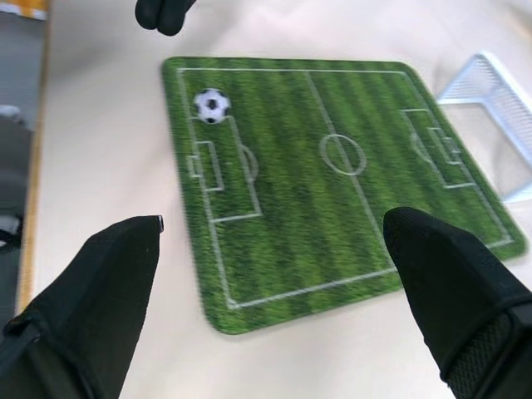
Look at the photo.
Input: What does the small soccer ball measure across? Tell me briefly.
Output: Approximately 2.2 cm.
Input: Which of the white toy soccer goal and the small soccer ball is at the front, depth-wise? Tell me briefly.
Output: The small soccer ball is closer.
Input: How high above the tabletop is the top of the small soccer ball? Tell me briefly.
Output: Its top is 2.1 cm up.
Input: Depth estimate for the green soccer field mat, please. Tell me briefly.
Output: I'd say 22.3 cm.
